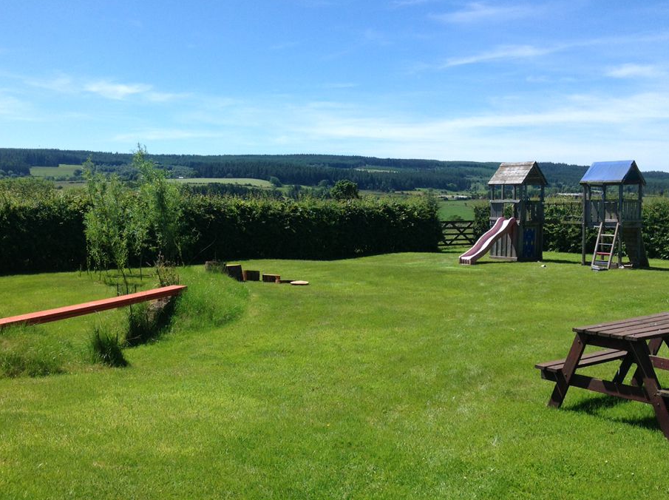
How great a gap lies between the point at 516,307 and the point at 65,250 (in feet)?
60.8

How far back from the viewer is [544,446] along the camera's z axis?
550 cm

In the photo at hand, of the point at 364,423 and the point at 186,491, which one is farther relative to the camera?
the point at 364,423

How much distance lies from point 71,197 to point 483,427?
23.1 m

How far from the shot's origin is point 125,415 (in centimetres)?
629

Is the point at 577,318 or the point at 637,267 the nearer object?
the point at 577,318

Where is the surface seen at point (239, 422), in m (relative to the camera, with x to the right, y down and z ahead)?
(-0.98, 1.78, 6.19)

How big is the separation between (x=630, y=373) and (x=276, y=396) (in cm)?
466

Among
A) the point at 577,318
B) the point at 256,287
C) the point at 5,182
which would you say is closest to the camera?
the point at 577,318

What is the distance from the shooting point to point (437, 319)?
40.9ft

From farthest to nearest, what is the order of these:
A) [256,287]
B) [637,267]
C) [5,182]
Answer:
[5,182]
[637,267]
[256,287]

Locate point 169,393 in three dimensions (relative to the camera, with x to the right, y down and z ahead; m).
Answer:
(-1.99, 1.74, 7.27)

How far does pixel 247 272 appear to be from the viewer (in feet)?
60.2

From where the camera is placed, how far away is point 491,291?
1656cm

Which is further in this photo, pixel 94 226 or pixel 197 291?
pixel 94 226

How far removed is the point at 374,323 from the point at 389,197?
2456 cm

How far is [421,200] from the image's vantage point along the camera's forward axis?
3541 cm

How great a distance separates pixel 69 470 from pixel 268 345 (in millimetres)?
5537

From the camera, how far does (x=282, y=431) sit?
19.6 ft

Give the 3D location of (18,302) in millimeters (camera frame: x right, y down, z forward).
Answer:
(-8523, 1429, 16335)

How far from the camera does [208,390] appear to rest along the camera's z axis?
7.47 m

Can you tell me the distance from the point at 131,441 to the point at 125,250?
14.9 meters

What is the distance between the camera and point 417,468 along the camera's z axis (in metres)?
5.13
